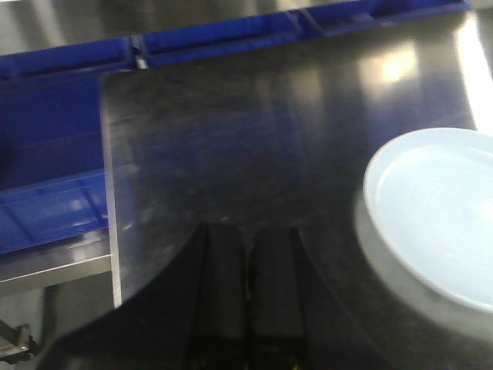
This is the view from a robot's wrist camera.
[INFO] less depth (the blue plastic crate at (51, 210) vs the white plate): The white plate.
